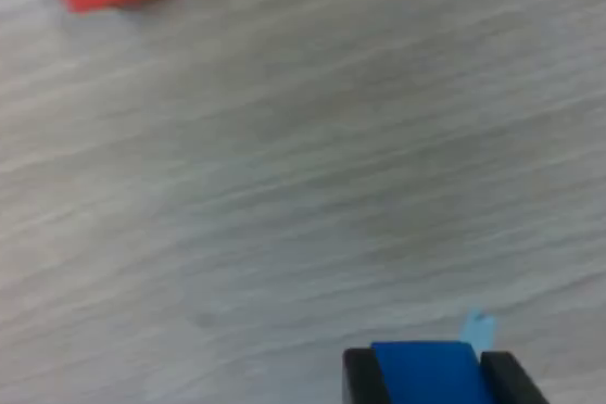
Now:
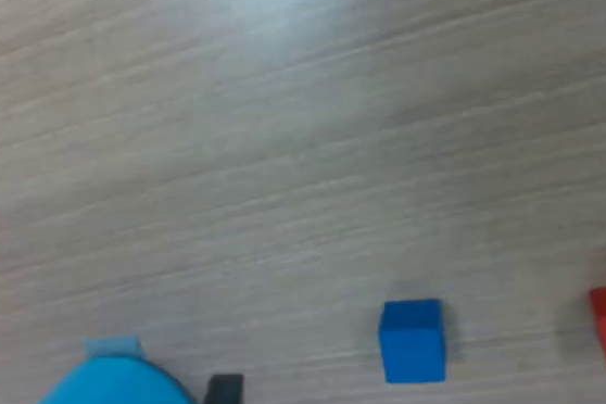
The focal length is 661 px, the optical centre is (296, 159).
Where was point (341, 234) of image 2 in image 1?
out of view
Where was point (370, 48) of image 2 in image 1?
out of view
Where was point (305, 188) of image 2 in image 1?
out of view
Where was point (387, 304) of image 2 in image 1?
out of view
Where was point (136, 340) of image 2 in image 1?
out of view
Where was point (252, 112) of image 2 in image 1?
out of view
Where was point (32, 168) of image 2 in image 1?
out of view
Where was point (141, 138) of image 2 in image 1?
out of view
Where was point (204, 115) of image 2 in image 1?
out of view
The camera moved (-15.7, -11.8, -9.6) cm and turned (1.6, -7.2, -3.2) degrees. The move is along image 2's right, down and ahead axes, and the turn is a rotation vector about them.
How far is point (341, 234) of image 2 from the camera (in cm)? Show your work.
Match in image 1: out of view, so can't triangulate
Depth by eye ≈ 30.5 cm
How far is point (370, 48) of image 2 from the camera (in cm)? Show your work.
Match in image 1: out of view, so can't triangulate
Depth by eye ≈ 27.8 cm
